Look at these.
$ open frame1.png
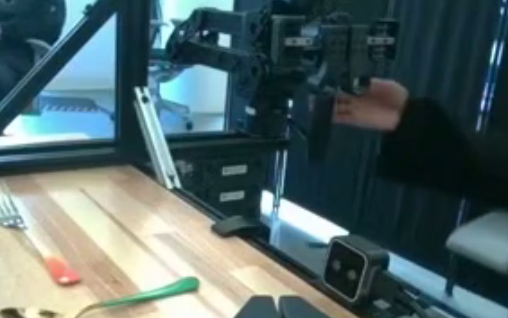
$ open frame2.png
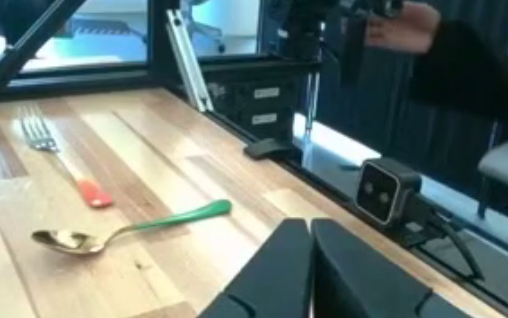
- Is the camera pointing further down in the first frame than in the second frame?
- no
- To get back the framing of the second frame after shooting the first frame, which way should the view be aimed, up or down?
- down
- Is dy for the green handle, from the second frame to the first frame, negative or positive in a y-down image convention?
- positive
